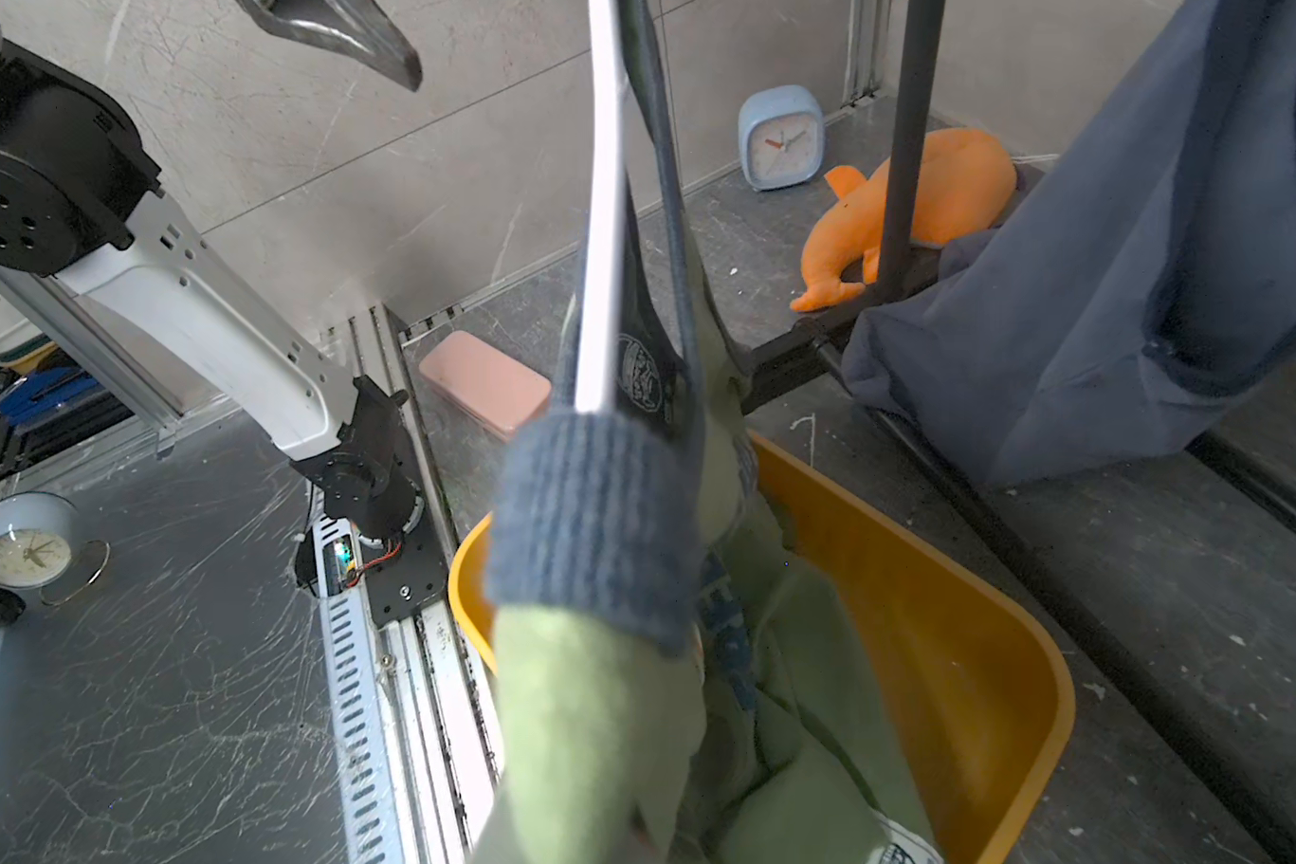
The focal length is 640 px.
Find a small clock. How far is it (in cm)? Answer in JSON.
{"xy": [781, 117], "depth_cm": 71.2}
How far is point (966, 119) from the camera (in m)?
0.774
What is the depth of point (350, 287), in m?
0.802
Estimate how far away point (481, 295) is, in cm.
83.5
